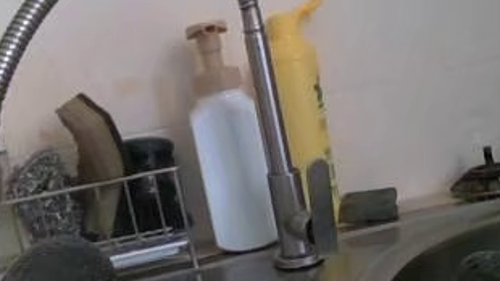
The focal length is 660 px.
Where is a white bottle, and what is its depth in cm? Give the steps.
Location: (226, 130)
Opposite edges: (204, 22), (249, 249)
Span in pixels = sqrt((249 - 204)**2 + (249 - 22)**2) = 231 px
True span ~ 18.8 cm
Depth = focal length * true span / span in pixels = 660 * 18.8 / 231 = 53.7 cm
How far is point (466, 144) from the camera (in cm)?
62.2
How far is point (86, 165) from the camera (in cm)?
51.8
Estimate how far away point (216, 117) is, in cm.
53.1
